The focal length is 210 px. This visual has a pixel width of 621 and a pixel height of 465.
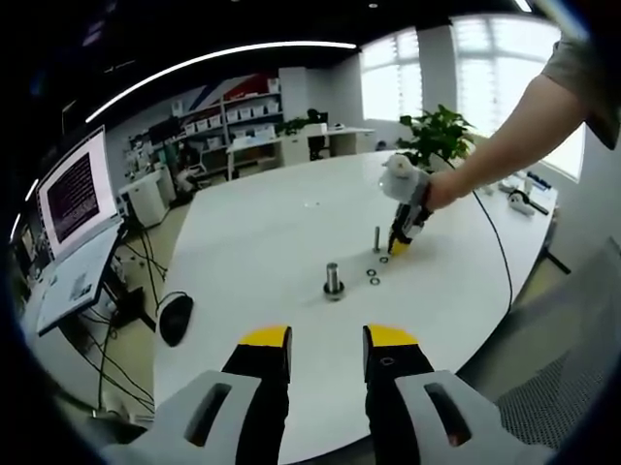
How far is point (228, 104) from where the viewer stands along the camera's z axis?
4.010 meters

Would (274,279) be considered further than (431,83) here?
No

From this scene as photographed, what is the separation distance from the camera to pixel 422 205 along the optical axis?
0.331m

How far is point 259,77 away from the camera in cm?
403.8

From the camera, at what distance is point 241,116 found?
164.70 inches

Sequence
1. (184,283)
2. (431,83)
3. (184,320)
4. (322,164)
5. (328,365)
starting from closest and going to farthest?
(328,365) < (184,320) < (184,283) < (322,164) < (431,83)

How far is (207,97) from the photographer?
3.772 m

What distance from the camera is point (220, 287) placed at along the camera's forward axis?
0.380 metres

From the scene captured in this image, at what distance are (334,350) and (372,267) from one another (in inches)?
7.39

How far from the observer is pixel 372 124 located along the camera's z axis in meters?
3.775

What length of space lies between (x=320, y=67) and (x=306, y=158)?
3.663m

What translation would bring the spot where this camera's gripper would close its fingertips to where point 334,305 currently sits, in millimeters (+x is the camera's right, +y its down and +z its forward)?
(19, 66, 206)

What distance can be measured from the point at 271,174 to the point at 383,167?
600mm

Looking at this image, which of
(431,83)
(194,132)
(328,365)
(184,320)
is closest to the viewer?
(328,365)

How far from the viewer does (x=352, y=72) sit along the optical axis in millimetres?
3625

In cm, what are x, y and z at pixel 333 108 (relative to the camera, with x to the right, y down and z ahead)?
(25.3, -354.1, 493.0)

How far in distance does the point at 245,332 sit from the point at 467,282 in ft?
1.378

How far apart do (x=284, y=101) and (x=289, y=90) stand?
34.1 cm

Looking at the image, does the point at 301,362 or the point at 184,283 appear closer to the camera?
the point at 301,362

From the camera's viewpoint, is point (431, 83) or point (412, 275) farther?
point (431, 83)

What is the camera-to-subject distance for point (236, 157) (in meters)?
4.239

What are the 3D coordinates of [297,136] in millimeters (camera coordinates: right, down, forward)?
(-405, -1513, 2829)

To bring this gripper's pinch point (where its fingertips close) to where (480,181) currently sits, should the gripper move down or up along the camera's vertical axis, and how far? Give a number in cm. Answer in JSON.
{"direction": "up", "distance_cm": 13.9}

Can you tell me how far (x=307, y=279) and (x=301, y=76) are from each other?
586.3 centimetres

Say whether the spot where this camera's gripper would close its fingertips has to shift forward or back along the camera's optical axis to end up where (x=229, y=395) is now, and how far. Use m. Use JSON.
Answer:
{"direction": "back", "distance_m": 0.078}

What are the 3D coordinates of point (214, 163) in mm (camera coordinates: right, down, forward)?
(-2743, -1832, 4402)

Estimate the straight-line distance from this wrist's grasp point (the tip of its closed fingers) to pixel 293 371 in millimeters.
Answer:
179
